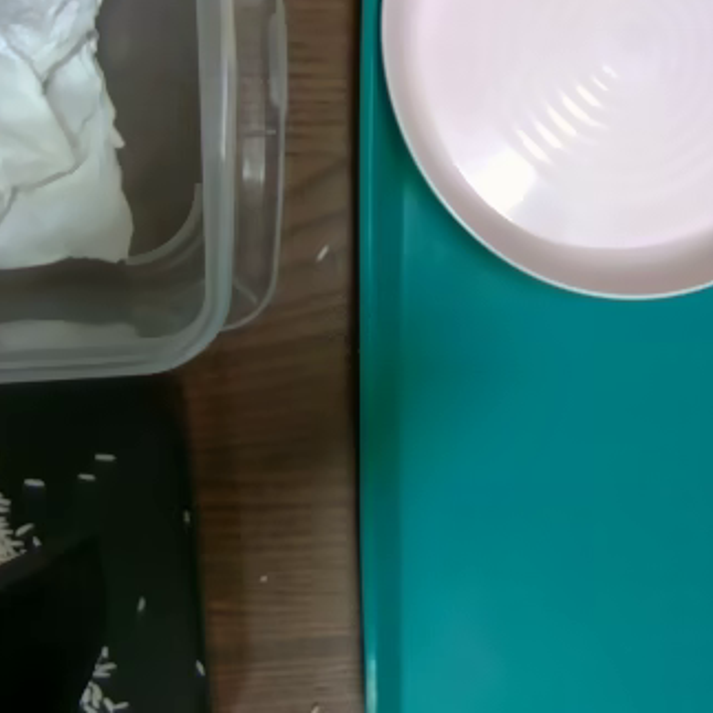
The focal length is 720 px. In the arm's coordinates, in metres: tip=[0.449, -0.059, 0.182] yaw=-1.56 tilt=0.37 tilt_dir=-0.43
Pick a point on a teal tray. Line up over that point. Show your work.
Teal tray: pixel (621, 449)
Going straight down, the gripper lands at: (373, 348)
Offset right in the image ≈ 0.104 m
Offset up in the image ≈ -0.044 m
Image right, in the arm's axes = (cos(yaw), sin(yaw)) = (cos(-1.56), sin(-1.56)) = (0.011, -1.000)
Image up, in the arm's axes = (-sin(yaw), cos(yaw)) = (1.000, 0.011)
Move = offset right × image right + offset up × image up = 0.104 × (0.011, -1.000) + (-0.044) × (1.000, 0.011) = (-0.043, -0.104) m
Target = tip + move = (0.449, -0.059) + (-0.043, -0.104) = (0.406, -0.163) m
Length of the move = √((-0.043)² + (-0.104)²) = 0.113 m
Already lined up (within 0.02 m)? 0.113 ≥ 0.02, so no
